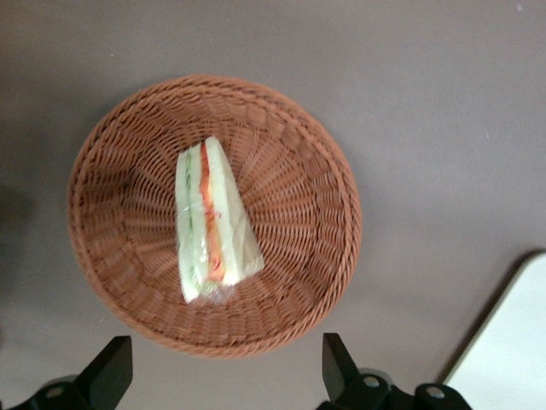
Estimate, in the real 3D scene, the distance from the sandwich @ (212, 222) to the surface at (351, 178).
=> around 13.3 cm
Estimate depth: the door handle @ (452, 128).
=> This photo doesn't show any door handle.
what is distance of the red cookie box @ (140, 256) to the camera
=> I can't tell, because I don't see any red cookie box.
